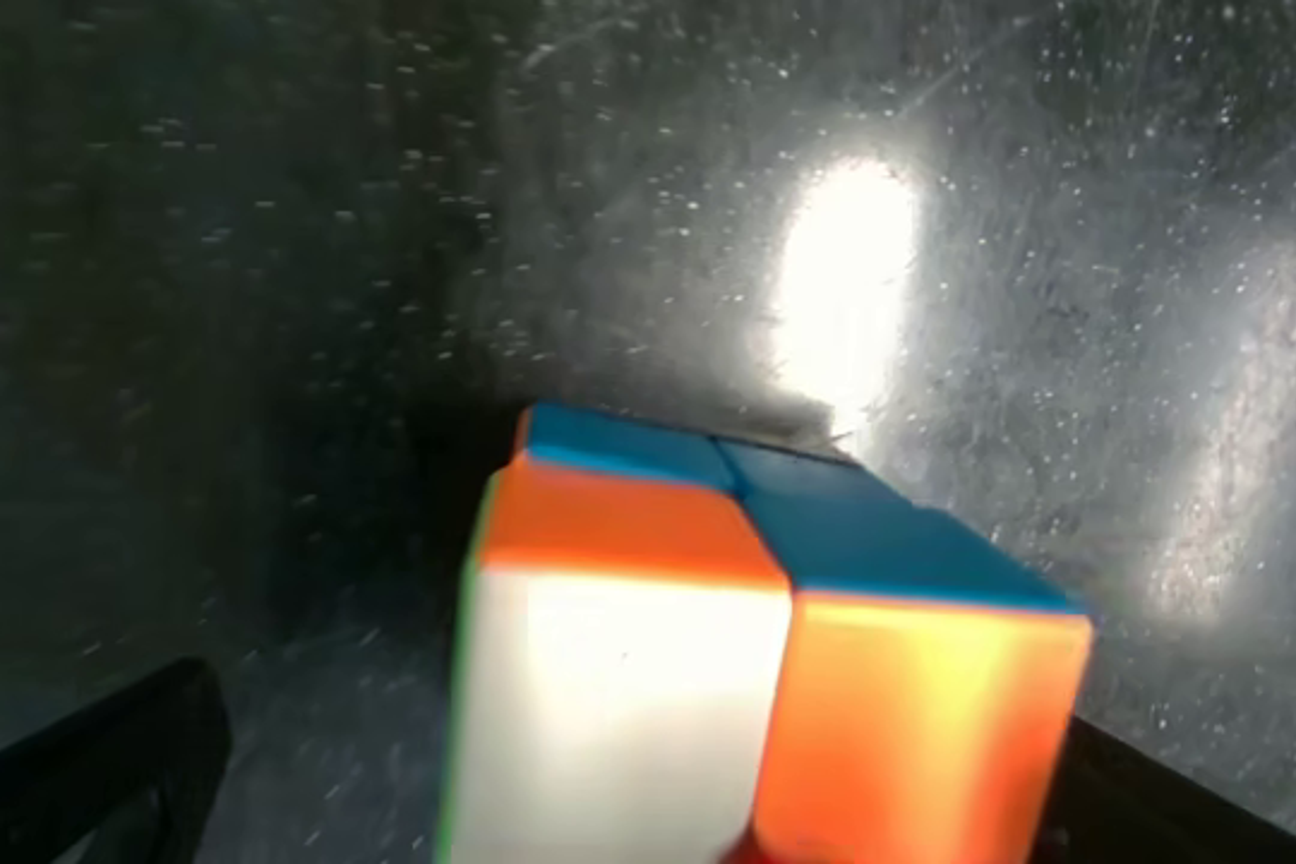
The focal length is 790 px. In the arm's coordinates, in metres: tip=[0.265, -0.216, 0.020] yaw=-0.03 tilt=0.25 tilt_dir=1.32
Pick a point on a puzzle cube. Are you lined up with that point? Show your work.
Puzzle cube: at (774, 649)
Spot straight below the gripper: (603, 680)
Offset right in the image ≈ 0.013 m
Offset up in the image ≈ 0.019 m
Image right, in the arm's axes = (cos(yaw), sin(yaw)) = (cos(-0.03), sin(-0.03)) = (1.000, -0.030)
Image up, in the arm's axes = (-sin(yaw), cos(yaw)) = (0.030, 1.000)
Move = offset right × image right + offset up × image up = 0.013 × (1.000, -0.030) + 0.019 × (0.030, 1.000) = (0.014, 0.019) m
New position = tip + move = (0.265, -0.216) + (0.014, 0.019) = (0.279, -0.197) m
Distance to move = √(0.014² + 0.019²) = 0.024 m
Lined up (within 0.02 m)? 0.024 ≥ 0.02, so no
